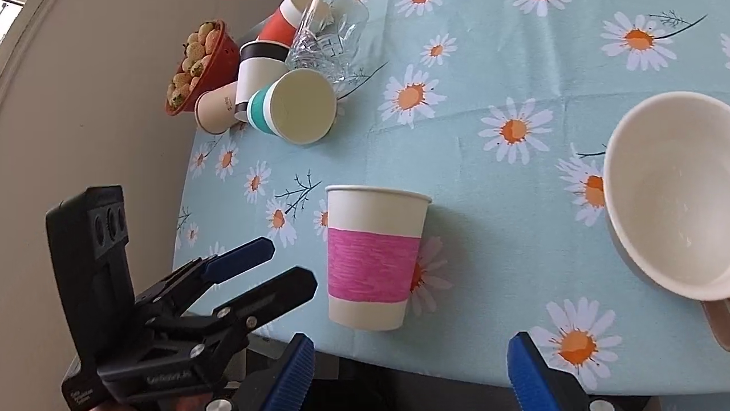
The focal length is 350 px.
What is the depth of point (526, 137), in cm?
23.2
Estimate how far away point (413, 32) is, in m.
0.302
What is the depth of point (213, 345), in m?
0.130
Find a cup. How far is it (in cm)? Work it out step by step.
Location: (372, 225)
Edges: (362, 329), (379, 188)
Size in the image = sqrt((379 - 362)**2 + (329 - 188)**2) = 142 px
Real size ~ 9.2 cm
Depth = focal length * real size / size in the image = 350 * 9.2 / 142 = 22.7 cm
